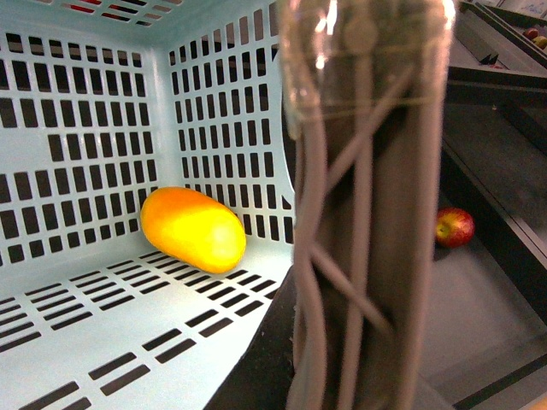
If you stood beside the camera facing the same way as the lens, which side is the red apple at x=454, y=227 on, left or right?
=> Right.
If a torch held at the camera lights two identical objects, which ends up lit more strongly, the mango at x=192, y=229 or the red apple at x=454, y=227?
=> The mango.
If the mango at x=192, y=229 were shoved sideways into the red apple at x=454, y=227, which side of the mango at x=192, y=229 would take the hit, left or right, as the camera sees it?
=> Right.
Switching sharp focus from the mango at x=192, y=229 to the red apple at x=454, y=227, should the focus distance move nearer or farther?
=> Farther.
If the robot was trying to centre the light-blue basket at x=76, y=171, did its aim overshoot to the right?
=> Yes.
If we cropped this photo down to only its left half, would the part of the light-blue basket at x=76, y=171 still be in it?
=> Yes.
